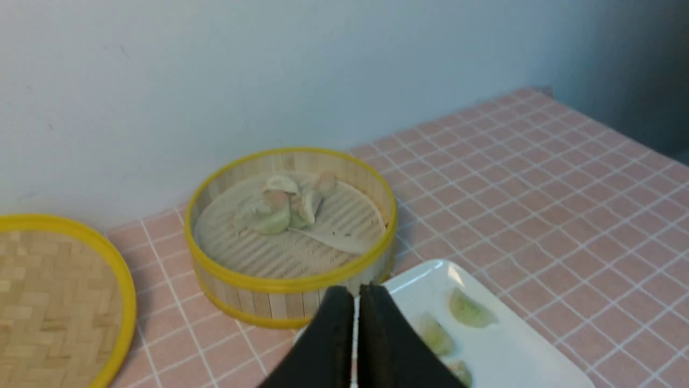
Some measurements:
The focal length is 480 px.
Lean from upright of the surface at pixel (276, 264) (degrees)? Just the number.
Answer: 88
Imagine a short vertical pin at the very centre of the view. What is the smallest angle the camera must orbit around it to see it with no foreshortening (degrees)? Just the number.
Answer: 39
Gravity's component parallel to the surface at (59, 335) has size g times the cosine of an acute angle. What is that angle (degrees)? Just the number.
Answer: 77
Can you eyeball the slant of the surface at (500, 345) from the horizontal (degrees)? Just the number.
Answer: 1
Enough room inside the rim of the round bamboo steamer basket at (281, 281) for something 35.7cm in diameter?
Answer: Nope
